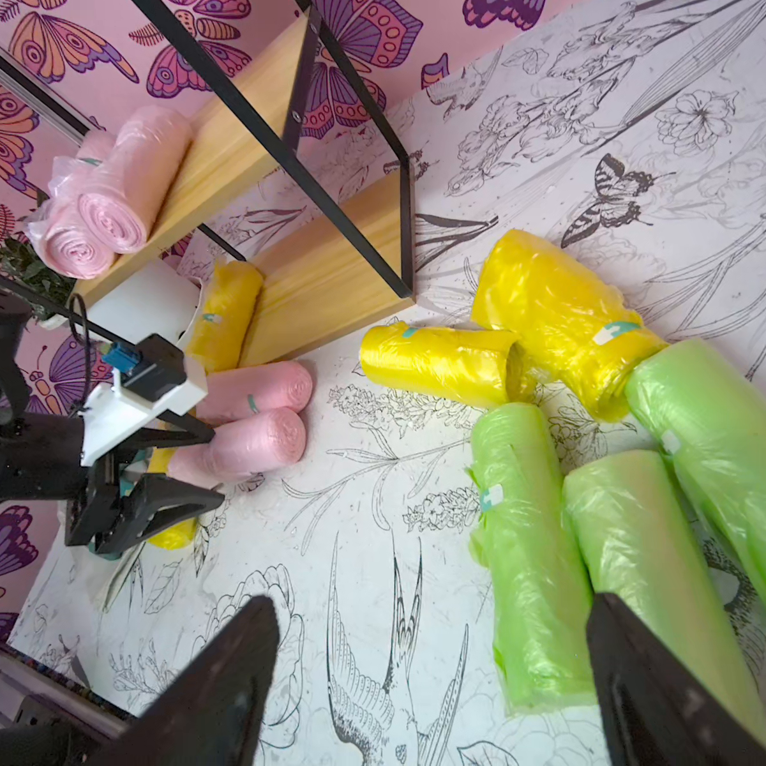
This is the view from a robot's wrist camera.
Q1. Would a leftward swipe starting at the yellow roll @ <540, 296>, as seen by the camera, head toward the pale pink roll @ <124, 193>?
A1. Yes

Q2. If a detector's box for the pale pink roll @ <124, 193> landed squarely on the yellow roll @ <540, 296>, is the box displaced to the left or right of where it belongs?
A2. Right

